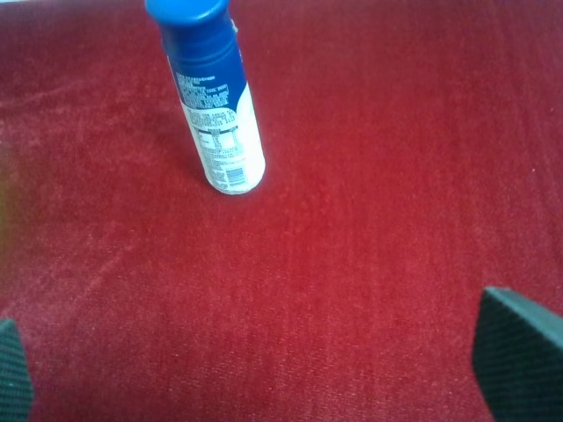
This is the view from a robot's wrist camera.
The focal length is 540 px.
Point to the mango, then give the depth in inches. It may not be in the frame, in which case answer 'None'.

None

So how far is the point at (49, 230) from the bottle seen at (215, 106)? It may not be in the frame, in which case answer 'None'.

7.6 in

the point at (477, 212) further from lens than the point at (378, 20)
Reply YES or NO.

NO

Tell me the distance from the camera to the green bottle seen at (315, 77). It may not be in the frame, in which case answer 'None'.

None

Does the point at (327, 179) lie beyond 9.8 in of the camera? Reply YES or NO.

YES

